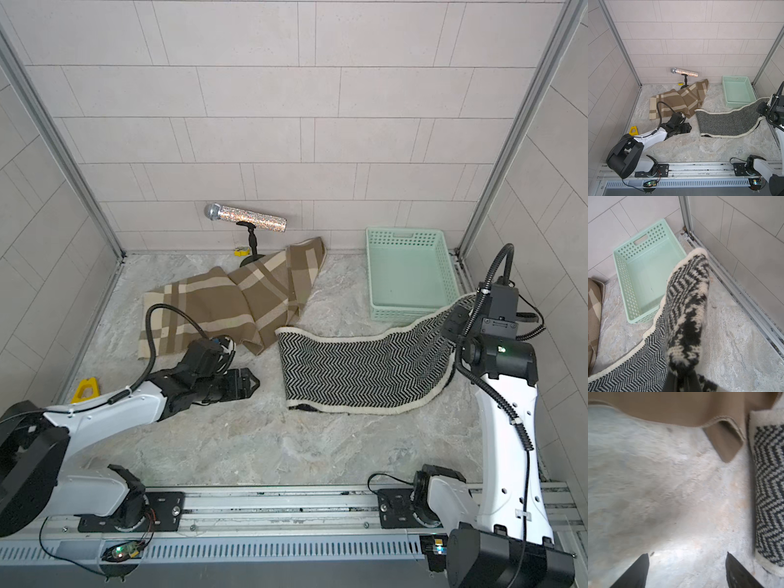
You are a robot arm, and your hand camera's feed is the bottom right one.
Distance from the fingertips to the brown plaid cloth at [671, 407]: fourteen centimetres.
